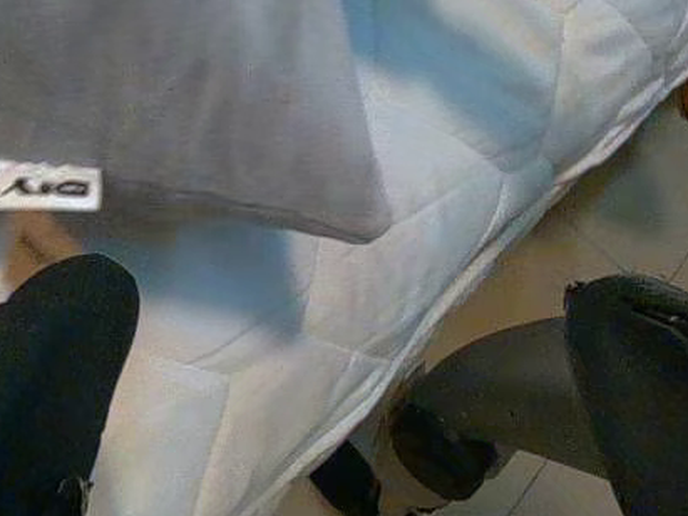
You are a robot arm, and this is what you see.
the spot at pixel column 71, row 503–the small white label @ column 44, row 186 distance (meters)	0.10
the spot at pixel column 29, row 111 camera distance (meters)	0.15
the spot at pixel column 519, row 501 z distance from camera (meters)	0.87
